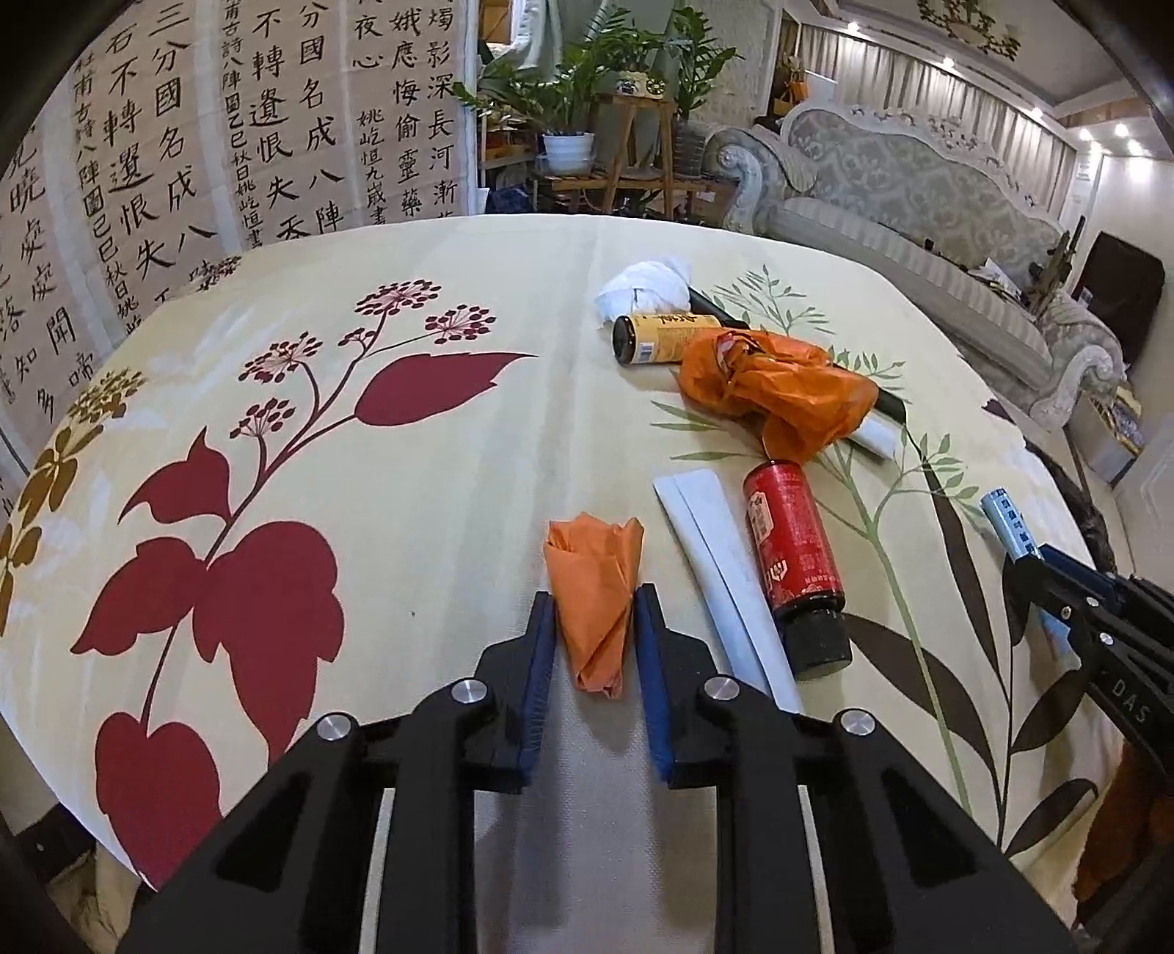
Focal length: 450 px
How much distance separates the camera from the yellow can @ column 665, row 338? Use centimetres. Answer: 19.7 centimetres
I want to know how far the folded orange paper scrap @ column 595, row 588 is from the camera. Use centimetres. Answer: 11.8 centimetres
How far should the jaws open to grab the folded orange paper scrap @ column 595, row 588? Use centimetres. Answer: 2.1 centimetres
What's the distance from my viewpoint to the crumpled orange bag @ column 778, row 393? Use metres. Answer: 0.139 metres
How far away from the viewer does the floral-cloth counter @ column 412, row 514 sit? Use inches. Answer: 5.7 inches
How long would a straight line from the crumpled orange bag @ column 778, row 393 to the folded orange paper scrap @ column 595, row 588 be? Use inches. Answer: 3.5 inches
